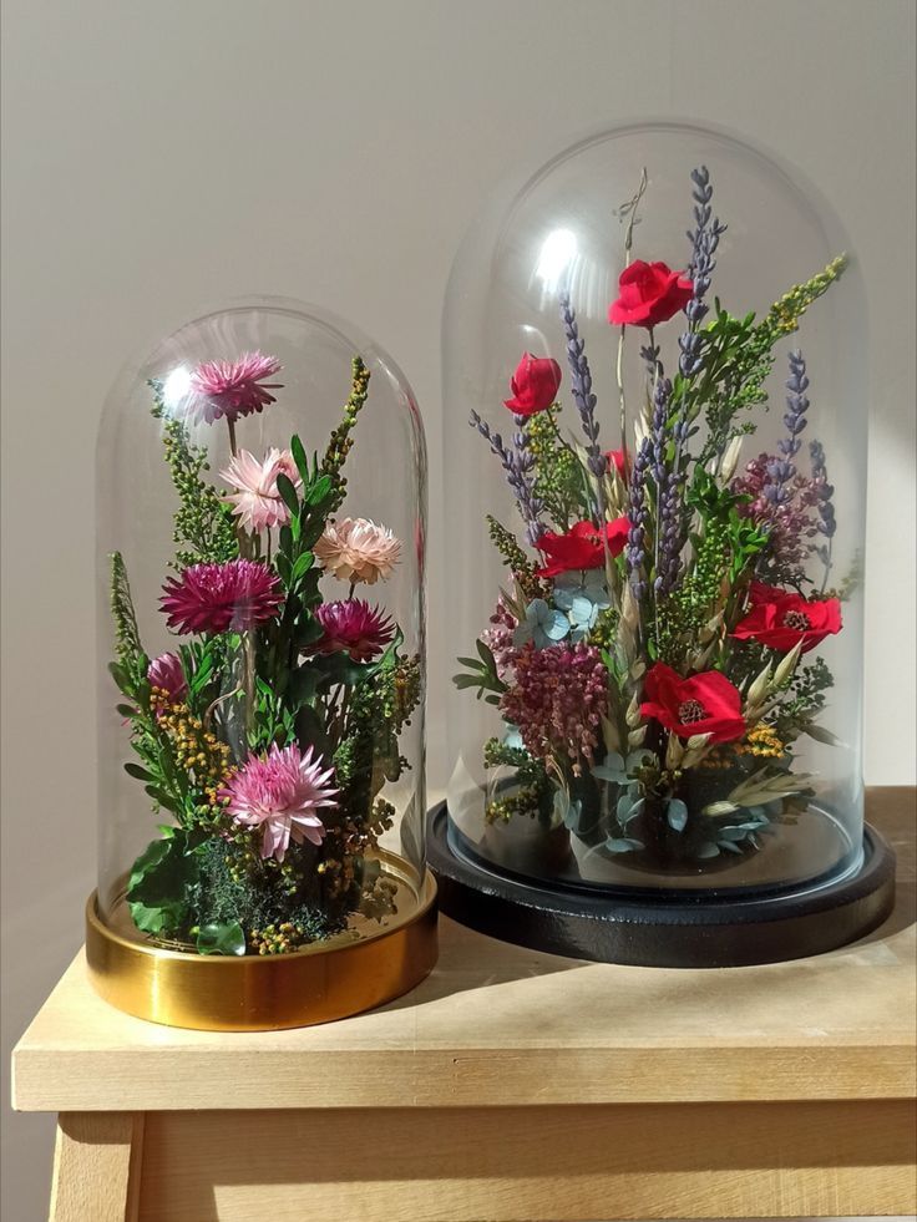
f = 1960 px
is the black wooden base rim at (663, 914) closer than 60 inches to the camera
Yes.
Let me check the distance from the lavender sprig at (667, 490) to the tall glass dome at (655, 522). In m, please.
0.012
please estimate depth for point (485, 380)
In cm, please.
74.4
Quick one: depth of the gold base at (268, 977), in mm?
631
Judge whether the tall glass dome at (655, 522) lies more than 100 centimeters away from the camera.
No.
